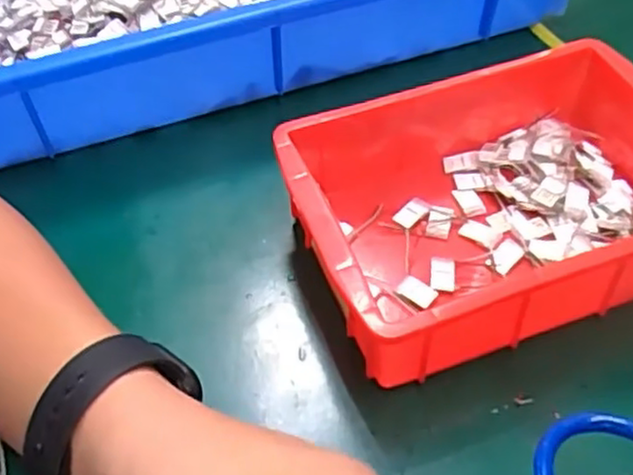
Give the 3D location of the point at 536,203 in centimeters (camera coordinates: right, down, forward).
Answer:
(11.7, -1.9, 37.1)

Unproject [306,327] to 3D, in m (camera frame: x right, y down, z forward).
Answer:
(-0.005, 0.043, 0.340)

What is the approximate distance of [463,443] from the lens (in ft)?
1.010

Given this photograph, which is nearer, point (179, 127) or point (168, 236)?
point (168, 236)

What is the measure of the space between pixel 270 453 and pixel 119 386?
6.0cm

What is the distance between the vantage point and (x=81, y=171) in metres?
0.402

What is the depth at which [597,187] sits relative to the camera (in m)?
0.375

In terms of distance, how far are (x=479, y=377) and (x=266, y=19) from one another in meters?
0.216

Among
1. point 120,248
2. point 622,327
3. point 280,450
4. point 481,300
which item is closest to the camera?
point 280,450

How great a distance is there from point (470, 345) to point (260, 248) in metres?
0.121

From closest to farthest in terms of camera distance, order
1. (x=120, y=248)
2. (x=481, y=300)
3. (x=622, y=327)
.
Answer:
(x=481, y=300)
(x=622, y=327)
(x=120, y=248)

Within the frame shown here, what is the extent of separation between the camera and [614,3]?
49.7cm

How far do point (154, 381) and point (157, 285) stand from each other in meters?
0.114

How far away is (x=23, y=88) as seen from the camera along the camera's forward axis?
344 millimetres

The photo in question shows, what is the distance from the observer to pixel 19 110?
1.173 ft

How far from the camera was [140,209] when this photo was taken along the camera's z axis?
38.5cm

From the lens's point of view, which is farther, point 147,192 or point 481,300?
point 147,192

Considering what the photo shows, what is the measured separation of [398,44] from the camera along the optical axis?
437mm

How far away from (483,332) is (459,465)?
0.056 m

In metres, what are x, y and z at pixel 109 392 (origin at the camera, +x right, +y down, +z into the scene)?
(-0.073, 0.054, 0.245)

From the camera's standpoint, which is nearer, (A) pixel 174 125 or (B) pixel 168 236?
(B) pixel 168 236

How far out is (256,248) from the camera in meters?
0.371

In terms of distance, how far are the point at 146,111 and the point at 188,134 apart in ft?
0.103
